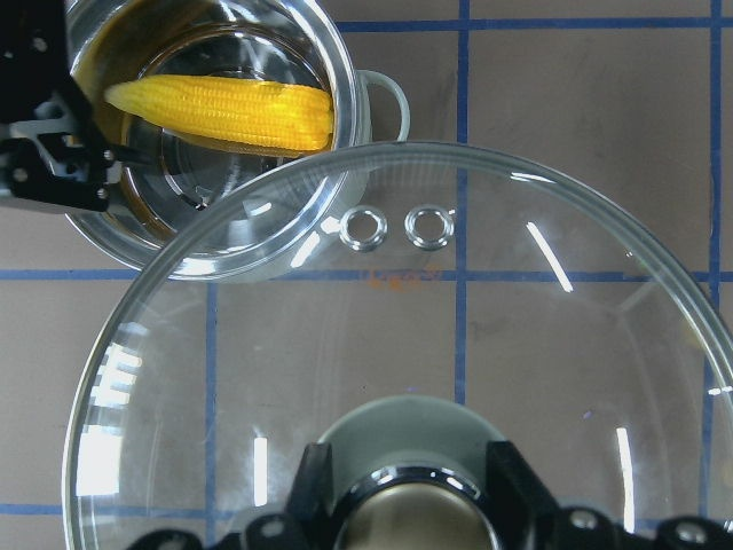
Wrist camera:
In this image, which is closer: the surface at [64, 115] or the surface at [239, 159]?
Going with the surface at [64, 115].
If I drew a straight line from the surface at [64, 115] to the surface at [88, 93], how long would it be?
The distance is about 22.2 cm.
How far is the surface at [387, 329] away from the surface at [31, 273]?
Just about 35.9 cm.
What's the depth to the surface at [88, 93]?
I'd say 40.9 cm.
